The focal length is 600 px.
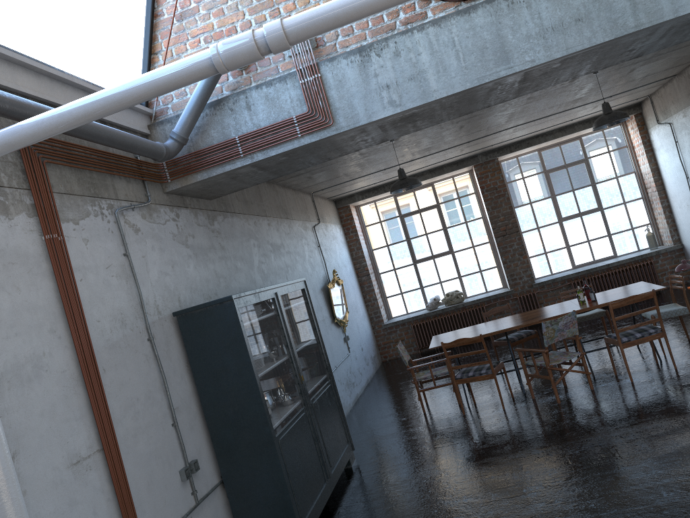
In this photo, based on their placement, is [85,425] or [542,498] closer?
[85,425]

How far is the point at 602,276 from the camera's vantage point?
1263cm

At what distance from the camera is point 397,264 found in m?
14.4

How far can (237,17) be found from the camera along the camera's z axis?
5612 millimetres

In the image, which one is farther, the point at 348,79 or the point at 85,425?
the point at 348,79

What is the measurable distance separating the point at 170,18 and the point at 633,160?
11.1m

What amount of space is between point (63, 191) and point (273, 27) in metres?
2.74

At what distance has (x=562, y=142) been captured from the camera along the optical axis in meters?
13.6

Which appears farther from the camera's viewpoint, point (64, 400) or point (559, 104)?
point (559, 104)

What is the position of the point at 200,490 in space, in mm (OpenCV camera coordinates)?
(-1169, 1867, 4834)

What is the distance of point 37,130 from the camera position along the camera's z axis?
92.5 inches

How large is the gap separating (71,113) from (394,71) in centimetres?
346

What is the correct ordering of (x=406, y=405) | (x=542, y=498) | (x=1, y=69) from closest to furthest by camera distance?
(x=1, y=69) → (x=542, y=498) → (x=406, y=405)

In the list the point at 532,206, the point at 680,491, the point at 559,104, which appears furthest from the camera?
the point at 532,206

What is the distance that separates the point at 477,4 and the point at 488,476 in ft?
13.9

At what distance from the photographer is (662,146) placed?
11.9 meters

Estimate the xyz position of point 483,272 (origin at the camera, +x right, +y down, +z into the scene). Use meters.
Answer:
(3.26, 0.32, 14.05)

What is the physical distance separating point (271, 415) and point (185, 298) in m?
1.34

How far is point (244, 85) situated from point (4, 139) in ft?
11.4

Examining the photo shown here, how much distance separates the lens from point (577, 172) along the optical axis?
13.6 metres

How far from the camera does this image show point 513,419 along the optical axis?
277 inches

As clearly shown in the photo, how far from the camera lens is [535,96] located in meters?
8.67

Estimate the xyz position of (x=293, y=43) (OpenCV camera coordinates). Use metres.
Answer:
(-0.19, -0.78, 2.17)
